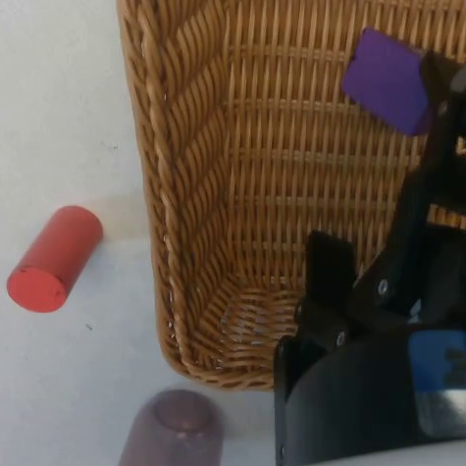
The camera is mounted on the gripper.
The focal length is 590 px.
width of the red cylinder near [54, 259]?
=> 28 millimetres.
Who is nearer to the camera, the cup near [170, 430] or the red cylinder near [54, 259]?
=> The red cylinder.
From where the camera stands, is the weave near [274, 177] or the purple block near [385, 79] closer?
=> The purple block.
